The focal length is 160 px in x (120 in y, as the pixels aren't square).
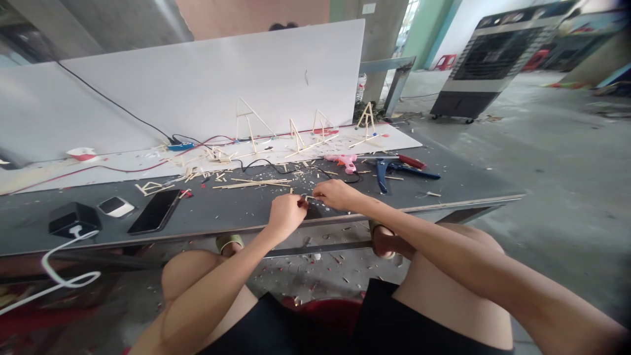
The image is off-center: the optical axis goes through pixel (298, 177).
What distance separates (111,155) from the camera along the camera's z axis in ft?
2.611

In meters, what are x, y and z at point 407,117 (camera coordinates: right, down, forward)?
(1.871, -1.363, 2.688)

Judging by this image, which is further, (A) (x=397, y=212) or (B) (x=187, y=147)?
(B) (x=187, y=147)

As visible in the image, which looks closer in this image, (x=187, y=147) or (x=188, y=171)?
(x=188, y=171)

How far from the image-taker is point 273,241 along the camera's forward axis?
27.7 cm

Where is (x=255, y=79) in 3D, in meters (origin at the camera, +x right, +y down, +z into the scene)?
(-0.172, -0.528, 0.637)

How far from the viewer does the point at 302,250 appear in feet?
2.397

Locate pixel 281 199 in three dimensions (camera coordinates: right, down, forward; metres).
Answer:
(-0.034, 0.061, 0.325)

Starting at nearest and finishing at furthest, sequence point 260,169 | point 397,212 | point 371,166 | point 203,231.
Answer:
point 397,212, point 203,231, point 371,166, point 260,169

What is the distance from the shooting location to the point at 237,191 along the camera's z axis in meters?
0.466

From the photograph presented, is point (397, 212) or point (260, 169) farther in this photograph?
point (260, 169)

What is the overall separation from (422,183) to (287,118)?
606 millimetres

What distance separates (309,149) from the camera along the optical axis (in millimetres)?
603

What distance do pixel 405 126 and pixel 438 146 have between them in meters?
0.191

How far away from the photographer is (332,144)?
618mm

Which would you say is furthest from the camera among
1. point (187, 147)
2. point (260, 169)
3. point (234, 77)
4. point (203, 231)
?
point (187, 147)

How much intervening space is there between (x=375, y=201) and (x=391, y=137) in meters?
0.465

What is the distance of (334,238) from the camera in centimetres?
100.9

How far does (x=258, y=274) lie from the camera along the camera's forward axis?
0.884 m

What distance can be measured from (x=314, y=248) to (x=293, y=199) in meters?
0.562

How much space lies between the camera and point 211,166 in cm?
58.5

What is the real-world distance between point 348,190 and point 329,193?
0.127ft

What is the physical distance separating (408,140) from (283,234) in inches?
24.16
